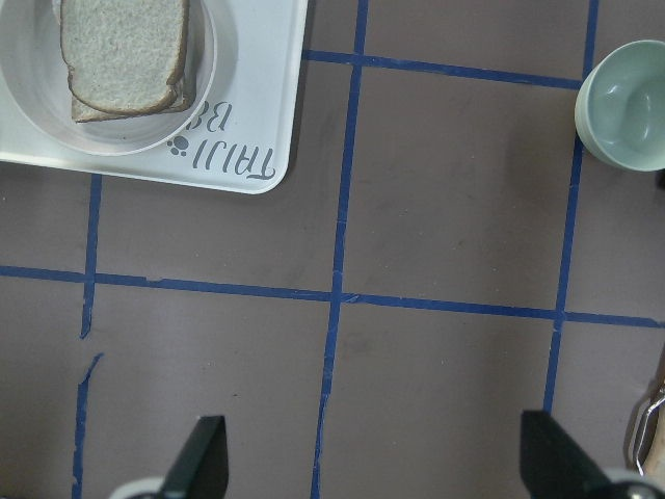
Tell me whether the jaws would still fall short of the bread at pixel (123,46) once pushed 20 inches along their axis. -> No.
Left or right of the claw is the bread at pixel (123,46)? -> Left.
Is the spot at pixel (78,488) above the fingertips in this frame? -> No.
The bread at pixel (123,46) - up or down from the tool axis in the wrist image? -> Up.
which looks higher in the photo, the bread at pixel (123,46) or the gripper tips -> The bread at pixel (123,46).
